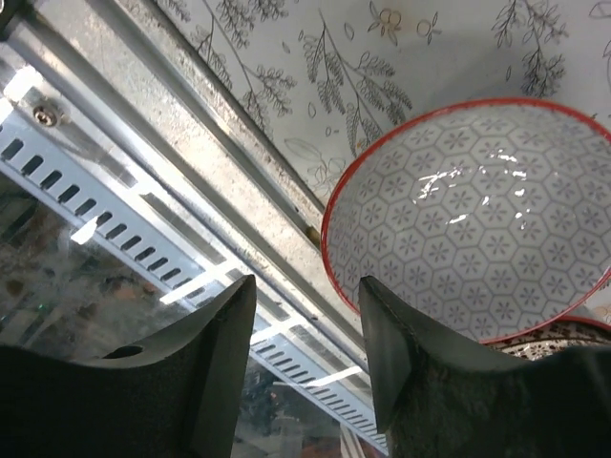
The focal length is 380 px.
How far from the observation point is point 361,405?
338 mm

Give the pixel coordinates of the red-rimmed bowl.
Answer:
(477,210)

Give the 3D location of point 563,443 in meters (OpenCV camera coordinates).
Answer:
(0.024, 0.020, 0.035)

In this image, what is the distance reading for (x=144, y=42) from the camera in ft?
0.532

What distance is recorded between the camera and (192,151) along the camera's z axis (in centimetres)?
19.3

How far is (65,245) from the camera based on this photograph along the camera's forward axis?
0.240m

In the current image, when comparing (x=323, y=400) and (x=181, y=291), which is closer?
(x=181, y=291)

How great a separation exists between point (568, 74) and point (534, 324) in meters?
0.111

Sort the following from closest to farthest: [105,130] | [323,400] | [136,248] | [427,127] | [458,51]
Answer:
[427,127]
[458,51]
[105,130]
[136,248]
[323,400]

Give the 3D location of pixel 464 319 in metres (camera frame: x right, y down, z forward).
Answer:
(0.075, 0.041, 0.179)

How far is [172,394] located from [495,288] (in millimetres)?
159

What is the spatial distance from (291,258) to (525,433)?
195 mm

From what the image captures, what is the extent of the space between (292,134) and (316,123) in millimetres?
13

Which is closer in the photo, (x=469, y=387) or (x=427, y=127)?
(x=469, y=387)

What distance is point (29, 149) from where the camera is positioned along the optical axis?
0.198 meters

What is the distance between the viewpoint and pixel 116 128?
18.7cm

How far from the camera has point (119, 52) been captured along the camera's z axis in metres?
0.165

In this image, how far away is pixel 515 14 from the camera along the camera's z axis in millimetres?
147
